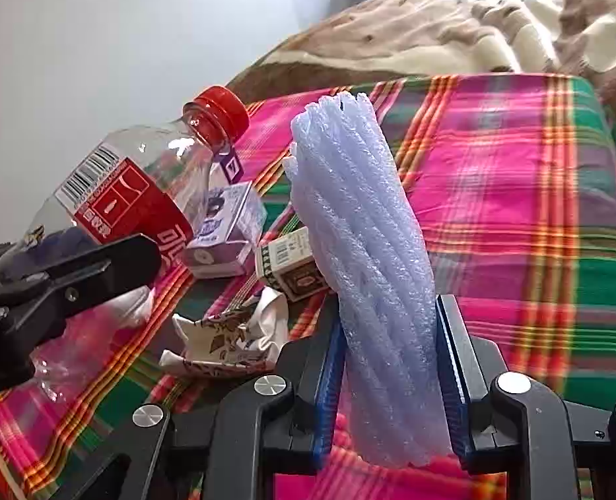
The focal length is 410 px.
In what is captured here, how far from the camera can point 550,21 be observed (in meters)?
0.595

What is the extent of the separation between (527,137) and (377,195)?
0.814 ft

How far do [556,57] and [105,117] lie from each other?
1313 millimetres

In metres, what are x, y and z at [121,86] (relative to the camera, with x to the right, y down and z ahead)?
(-0.673, -0.539, 1.236)

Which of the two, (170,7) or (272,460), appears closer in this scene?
(272,460)

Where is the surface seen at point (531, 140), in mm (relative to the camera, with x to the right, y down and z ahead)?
(178, -87, 284)

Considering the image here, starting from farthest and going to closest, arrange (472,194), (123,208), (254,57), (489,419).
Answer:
(254,57), (472,194), (123,208), (489,419)

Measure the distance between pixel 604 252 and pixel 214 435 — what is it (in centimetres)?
22.0

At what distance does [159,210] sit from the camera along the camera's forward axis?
14.6cm

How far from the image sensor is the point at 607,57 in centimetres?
44.3

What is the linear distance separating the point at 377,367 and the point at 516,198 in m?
0.199

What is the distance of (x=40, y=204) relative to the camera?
1.104 meters

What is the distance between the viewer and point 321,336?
0.327 feet

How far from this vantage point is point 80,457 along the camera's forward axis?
220 mm

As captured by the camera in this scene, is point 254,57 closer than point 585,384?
No

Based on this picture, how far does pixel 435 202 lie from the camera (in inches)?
10.85

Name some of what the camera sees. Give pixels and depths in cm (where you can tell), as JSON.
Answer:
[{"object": "cola bottle", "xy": [129, 191]}, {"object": "white foam net sleeve", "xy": [366, 258]}, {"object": "crumpled wrapper", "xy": [228, 336], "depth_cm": 23.1}]

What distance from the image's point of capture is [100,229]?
0.129 meters
